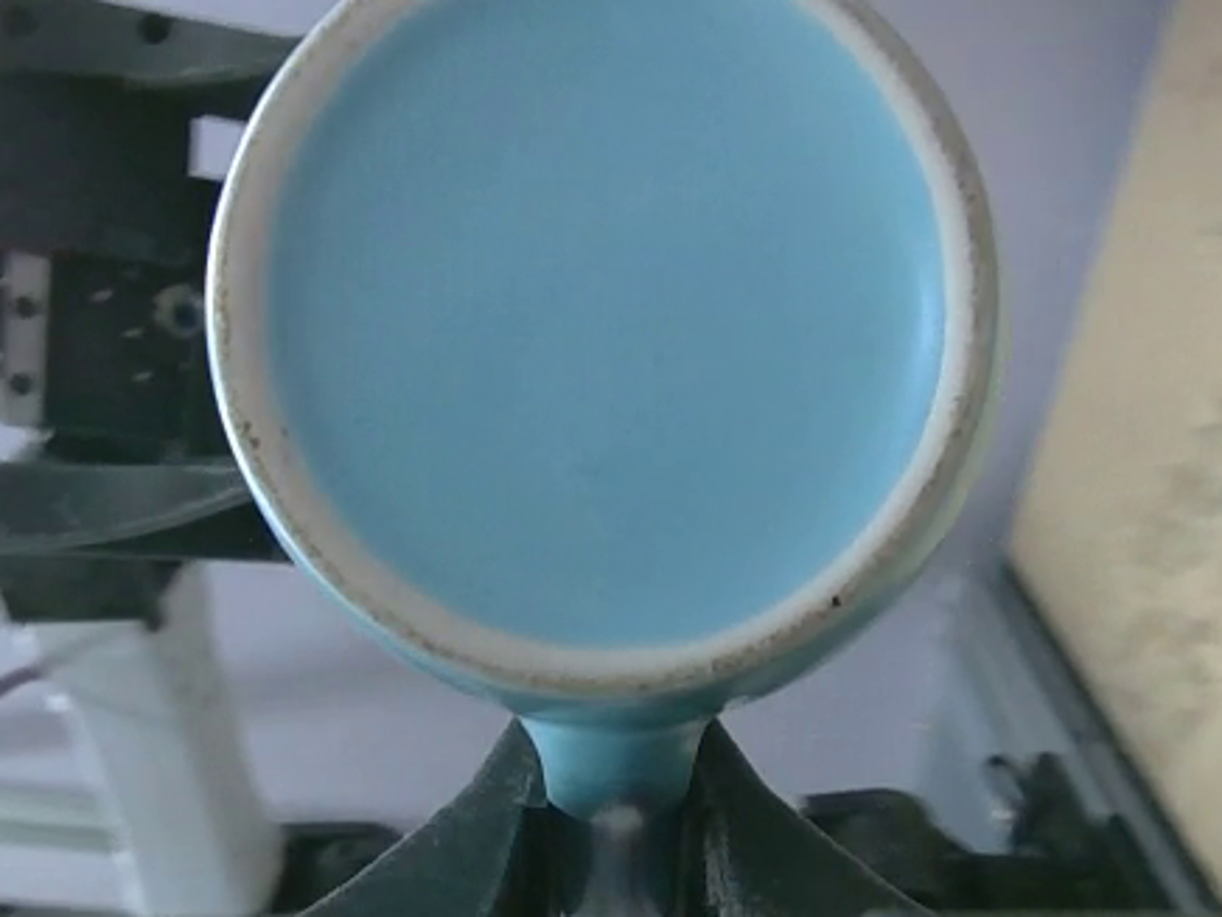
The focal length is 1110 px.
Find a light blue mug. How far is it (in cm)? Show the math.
Location: (603, 295)
Opposite edges: (322, 22), (895, 595)
Span in the image = sqrt((895 - 322)^2 + (595 - 22)^2) = 810 px
Real span ≈ 6.2 cm
Depth = focal length * real span / span in the image = 1110 * 6.2 / 810 = 8.5 cm
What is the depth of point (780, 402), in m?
0.08
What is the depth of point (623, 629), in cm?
8.4
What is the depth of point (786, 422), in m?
0.08
